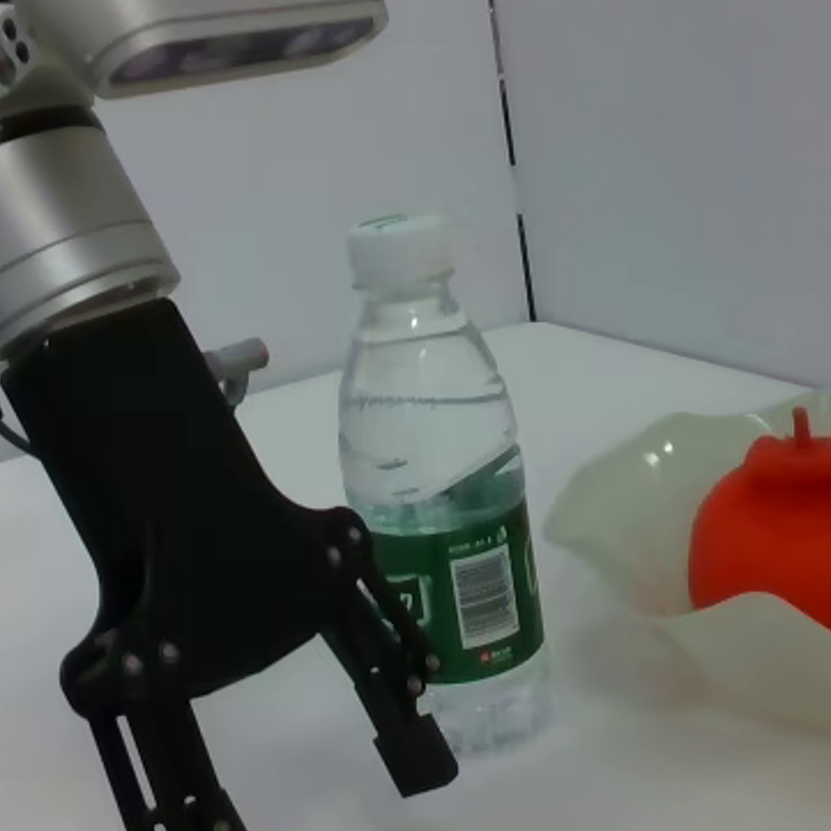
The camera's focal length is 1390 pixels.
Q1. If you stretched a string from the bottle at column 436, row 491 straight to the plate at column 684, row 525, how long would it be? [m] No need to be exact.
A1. Roughly 0.16 m.

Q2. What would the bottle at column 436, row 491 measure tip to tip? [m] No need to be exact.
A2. 0.18 m end to end.

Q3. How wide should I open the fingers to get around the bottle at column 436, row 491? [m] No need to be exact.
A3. Around 0.06 m, I'd say.

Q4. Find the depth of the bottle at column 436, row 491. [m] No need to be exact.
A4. It's about 0.44 m away.

